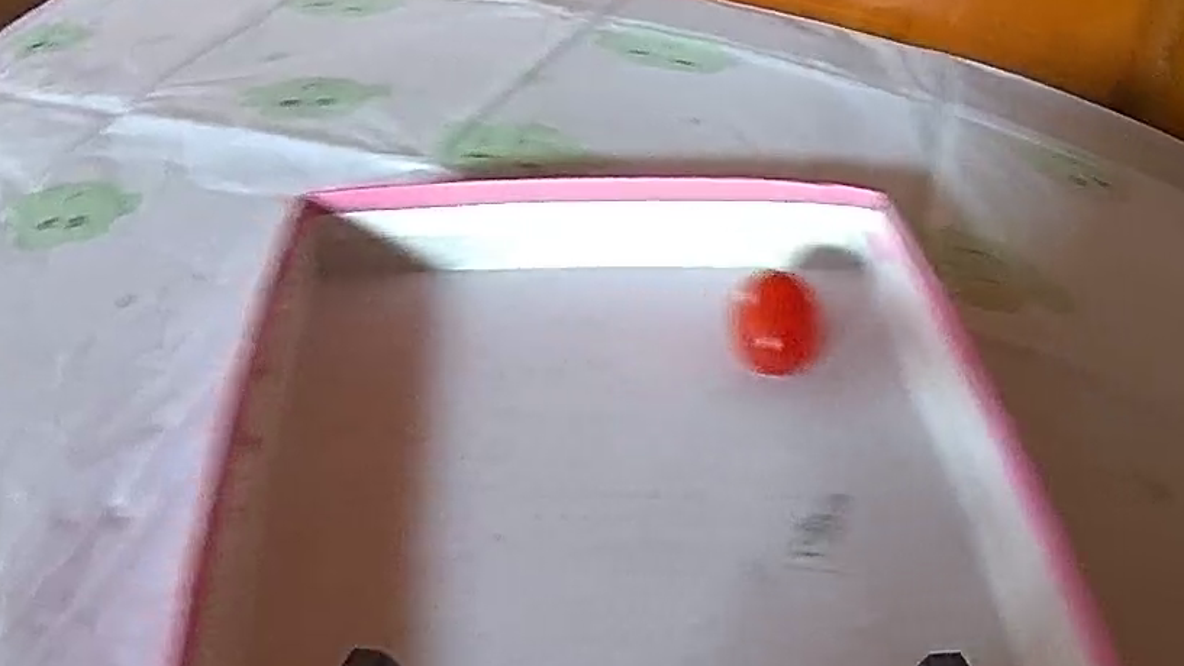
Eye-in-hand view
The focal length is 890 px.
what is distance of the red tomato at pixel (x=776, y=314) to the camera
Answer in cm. It's about 24 centimetres away.
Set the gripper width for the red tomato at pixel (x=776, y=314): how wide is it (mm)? My estimate is 26 millimetres.
